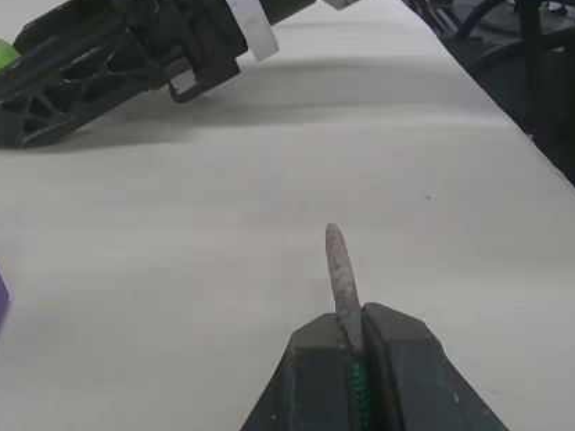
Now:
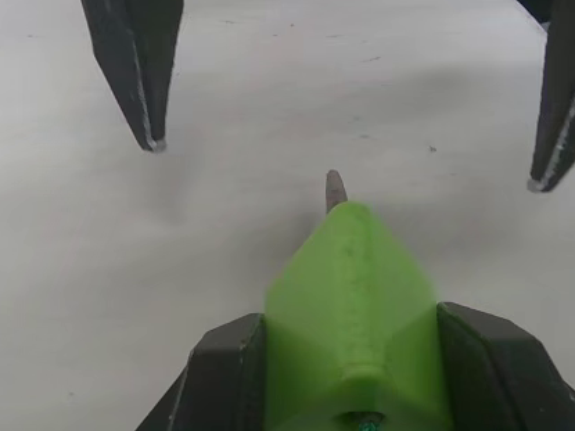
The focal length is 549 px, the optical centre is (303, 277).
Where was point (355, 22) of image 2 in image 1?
[380, 130]
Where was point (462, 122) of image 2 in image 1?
[453, 200]
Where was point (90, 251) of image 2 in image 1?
[166, 253]
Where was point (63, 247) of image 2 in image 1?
[146, 248]
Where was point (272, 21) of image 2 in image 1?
[317, 124]
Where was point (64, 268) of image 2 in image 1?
[146, 261]
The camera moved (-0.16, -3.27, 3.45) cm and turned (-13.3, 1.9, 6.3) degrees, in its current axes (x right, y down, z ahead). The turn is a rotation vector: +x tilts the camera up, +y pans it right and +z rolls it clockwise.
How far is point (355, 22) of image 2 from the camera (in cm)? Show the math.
Same point in image 1: (380, 130)
Lens distortion: small
With the camera's turn undone = (380, 130) rotated by (13.3, -1.9, -6.3) degrees = (343, -25)
Parallax in y = -25 - 22 = -47 px
Pixels from centre = -25 - 277 = -302 px
Depth = (focal length · move down - pixels from centre · move ahead) / parallax = (549 · (-3.27) - (-302) · 3.45) / (-47) = (-1795.23 - (-1041.9)) / (-47) = -753.33 / (-47) = 16.0 cm
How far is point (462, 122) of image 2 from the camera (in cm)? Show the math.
Same point in image 1: (453, 200)
Lens distortion: small
With the camera's turn undone = (453, 200) rotated by (13.3, -1.9, -6.3) degrees = (426, 48)
Parallax in y = 48 - 122 = -74 px
Pixels from centre = 48 - 277 = -229 px
Depth = (focal length · move down - pixels from centre · move ahead) / parallax = (549 · (-3.27) - (-229) · 3.45) / (-74) = (-1795.23 - (-790.05)) / (-74) = -1005.18 / (-74) = 13.6 cm
